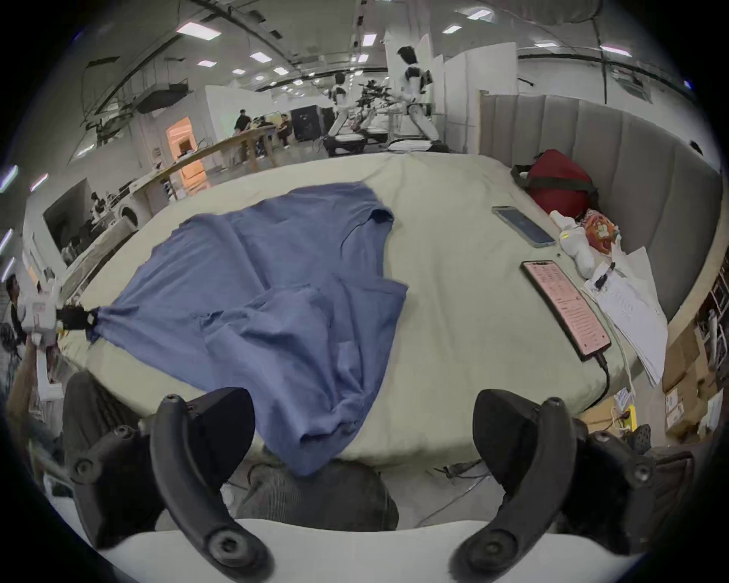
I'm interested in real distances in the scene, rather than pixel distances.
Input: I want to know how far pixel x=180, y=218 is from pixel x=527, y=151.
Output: About 1377 mm.
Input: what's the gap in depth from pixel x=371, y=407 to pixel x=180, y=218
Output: About 483 mm.
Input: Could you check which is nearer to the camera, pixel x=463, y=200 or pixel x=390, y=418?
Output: Pixel x=390, y=418.
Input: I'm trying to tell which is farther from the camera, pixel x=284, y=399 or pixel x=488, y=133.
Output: Pixel x=488, y=133.
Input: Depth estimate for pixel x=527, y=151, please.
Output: About 520 mm.
